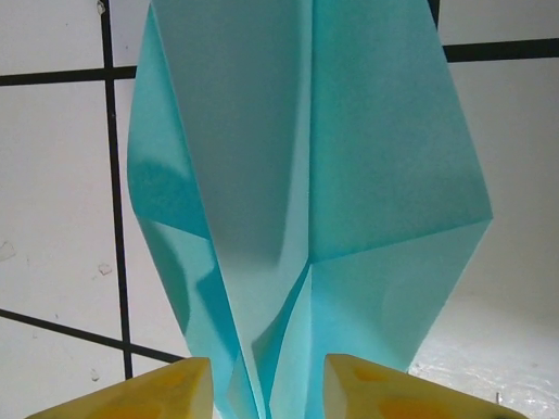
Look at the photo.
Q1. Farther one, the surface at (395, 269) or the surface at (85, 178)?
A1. the surface at (85, 178)

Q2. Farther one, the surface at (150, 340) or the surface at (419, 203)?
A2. the surface at (150, 340)

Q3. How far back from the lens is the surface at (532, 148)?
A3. approximately 10.2 centimetres

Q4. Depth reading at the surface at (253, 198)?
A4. approximately 11.1 centimetres

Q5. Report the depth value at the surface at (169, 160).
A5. approximately 11.8 centimetres

